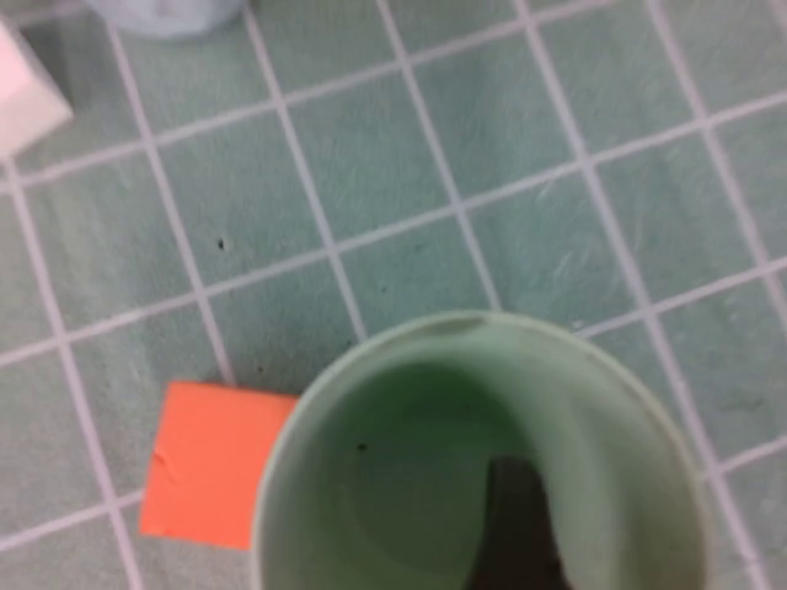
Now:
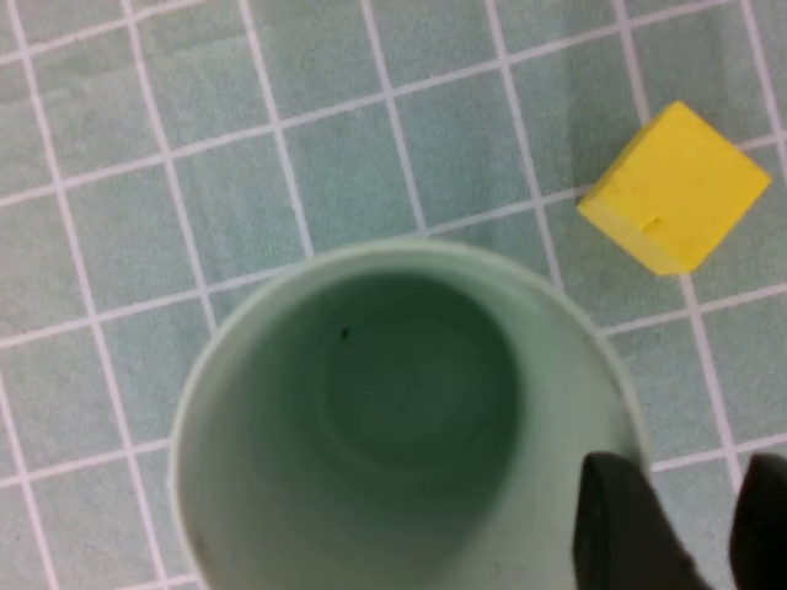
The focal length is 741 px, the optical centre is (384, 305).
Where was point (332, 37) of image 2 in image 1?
out of view
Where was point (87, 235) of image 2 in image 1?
out of view
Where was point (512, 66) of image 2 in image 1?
out of view
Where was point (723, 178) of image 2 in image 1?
out of view
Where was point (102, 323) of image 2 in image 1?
out of view
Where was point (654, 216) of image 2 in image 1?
out of view
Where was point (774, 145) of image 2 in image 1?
out of view
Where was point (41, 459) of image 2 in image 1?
out of view
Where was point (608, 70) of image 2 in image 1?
out of view
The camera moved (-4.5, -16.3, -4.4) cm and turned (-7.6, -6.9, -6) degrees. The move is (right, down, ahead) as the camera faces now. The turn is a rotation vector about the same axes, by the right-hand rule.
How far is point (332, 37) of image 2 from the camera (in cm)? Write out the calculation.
Match in image 1: out of view, so can't triangulate
Depth by eye ≈ 26.8 cm
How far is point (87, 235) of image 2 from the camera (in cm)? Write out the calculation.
Match in image 1: out of view, so can't triangulate
Depth by eye ≈ 27.6 cm
